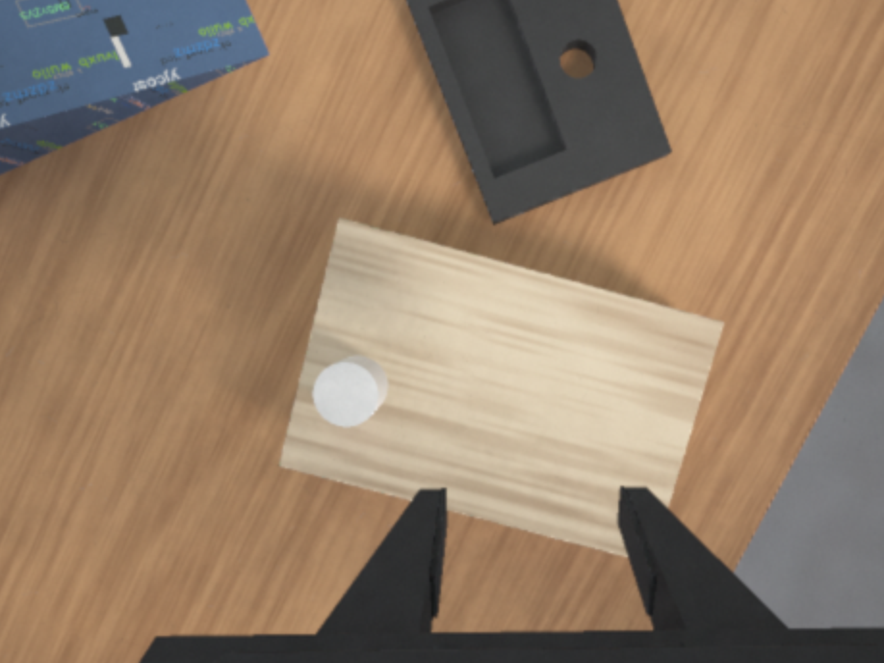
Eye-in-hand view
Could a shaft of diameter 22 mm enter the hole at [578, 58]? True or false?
False

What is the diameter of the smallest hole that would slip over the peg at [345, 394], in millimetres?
21

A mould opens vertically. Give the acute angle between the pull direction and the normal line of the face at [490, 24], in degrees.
0

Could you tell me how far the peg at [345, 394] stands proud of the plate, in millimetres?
17

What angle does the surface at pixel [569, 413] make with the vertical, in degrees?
90

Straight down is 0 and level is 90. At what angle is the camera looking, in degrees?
7

